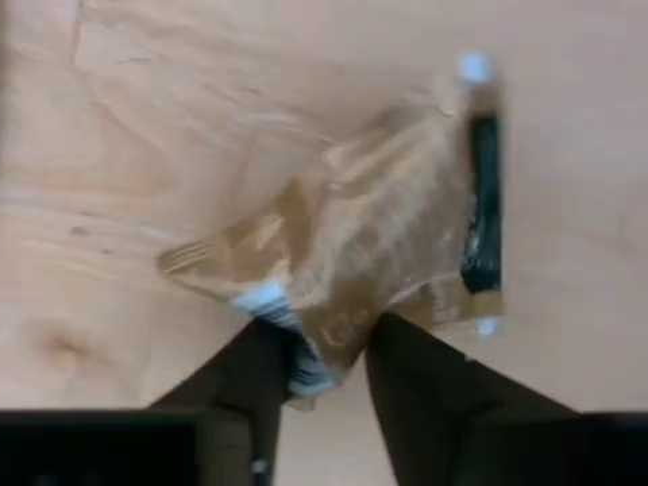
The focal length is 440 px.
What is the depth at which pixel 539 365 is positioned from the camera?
8.7cm

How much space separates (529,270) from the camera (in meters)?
0.082

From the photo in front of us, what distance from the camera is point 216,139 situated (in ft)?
0.241

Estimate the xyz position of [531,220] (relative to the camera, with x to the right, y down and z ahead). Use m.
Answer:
(0.037, -0.004, 0.081)

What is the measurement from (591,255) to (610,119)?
0.078ft

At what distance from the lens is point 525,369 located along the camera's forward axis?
0.285ft

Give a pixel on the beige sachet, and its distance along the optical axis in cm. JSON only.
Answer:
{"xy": [321, 343], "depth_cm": 8.4}

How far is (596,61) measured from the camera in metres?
0.076

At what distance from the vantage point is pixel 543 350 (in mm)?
86

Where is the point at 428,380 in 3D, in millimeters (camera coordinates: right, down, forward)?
(16, 21, 69)

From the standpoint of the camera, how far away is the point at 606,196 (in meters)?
0.082

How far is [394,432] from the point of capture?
0.084m

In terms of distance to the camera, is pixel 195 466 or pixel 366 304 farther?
pixel 366 304

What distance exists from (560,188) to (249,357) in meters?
0.062

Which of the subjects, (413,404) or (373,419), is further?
(373,419)

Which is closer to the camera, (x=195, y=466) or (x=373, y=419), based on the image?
(x=195, y=466)

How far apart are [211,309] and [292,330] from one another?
16 mm
